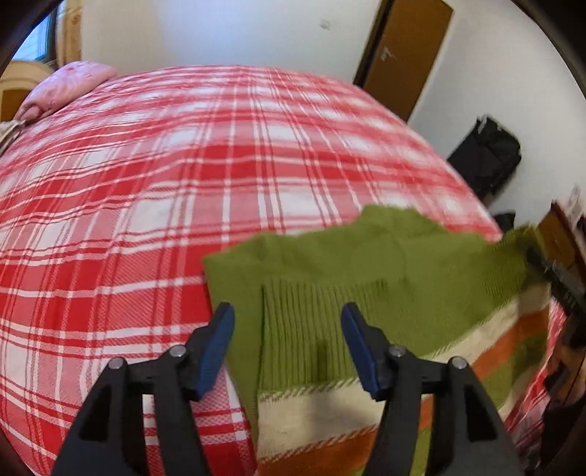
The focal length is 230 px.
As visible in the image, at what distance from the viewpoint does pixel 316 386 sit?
123mm

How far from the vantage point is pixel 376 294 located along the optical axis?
0.177m

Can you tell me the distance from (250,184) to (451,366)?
9.96 inches

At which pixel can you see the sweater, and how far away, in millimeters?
(329,293), 166 millimeters

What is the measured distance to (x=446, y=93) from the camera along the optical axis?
58.20 inches

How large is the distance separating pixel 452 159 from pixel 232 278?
219.5 cm

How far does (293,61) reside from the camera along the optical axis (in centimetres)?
147.1

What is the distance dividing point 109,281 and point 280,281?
155 millimetres

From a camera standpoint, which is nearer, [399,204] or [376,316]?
[376,316]

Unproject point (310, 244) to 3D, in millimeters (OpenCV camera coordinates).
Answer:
(21, -5, 196)

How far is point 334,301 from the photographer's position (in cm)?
16.2

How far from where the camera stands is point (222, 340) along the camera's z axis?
0.314 feet

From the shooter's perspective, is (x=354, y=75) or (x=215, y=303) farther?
(x=354, y=75)

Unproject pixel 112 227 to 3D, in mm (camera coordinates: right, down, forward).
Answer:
(-184, -23, 184)

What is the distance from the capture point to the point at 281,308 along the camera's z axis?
0.152m

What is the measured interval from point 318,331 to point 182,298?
0.347ft

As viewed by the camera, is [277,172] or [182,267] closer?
[182,267]

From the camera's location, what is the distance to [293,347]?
139mm
